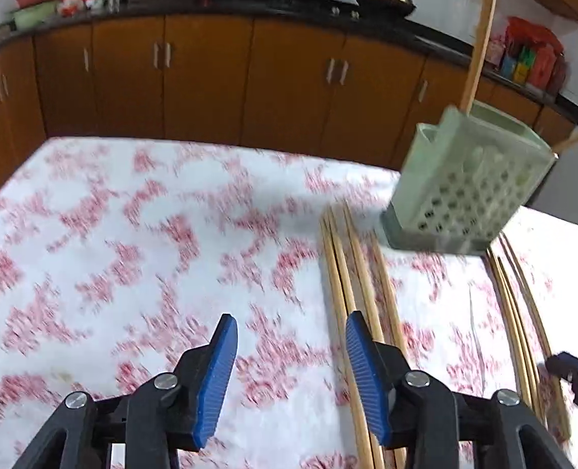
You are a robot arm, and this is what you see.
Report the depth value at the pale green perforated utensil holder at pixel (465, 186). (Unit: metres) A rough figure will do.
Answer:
0.24 metres
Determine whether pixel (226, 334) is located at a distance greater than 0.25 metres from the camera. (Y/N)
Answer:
N
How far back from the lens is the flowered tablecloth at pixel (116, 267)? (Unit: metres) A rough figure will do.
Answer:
0.22 metres
